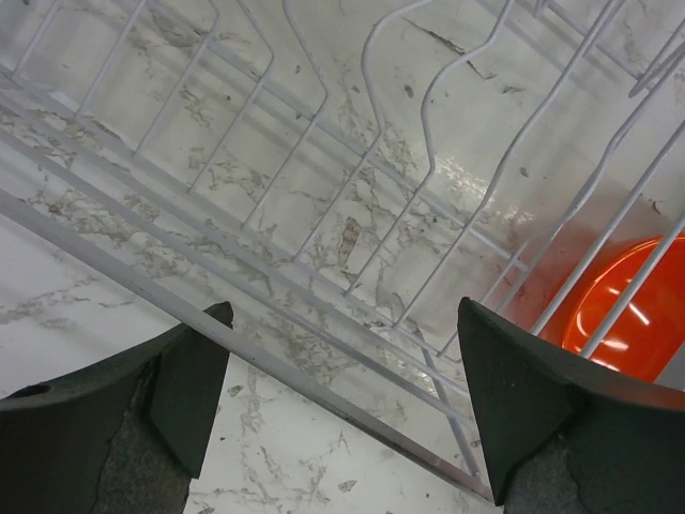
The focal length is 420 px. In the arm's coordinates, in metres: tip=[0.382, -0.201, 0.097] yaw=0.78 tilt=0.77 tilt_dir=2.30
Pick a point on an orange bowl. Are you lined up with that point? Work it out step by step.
Orange bowl: at (643, 339)
Where the gripper would land if it went straight down: (338, 276)
Gap right in the image ~ 0.166 m
Gap up in the image ~ -0.034 m
Image right, in the arm's axes = (cos(yaw), sin(yaw)) = (cos(0.78), sin(0.78)) = (0.711, 0.703)
Image up, in the arm's axes = (-sin(yaw), cos(yaw)) = (-0.703, 0.711)
Move = gap right * image right + gap up * image up = 0.166 * (0.711, 0.703) + (-0.034) * (-0.703, 0.711) = (0.142, 0.093) m
New position = tip + move = (0.382, -0.201) + (0.142, 0.093) = (0.524, -0.108) m
Distance to move = sqrt(0.142**2 + 0.093**2) = 0.170 m
Lined up (within 0.02 m)? 0.170 >= 0.02, so no
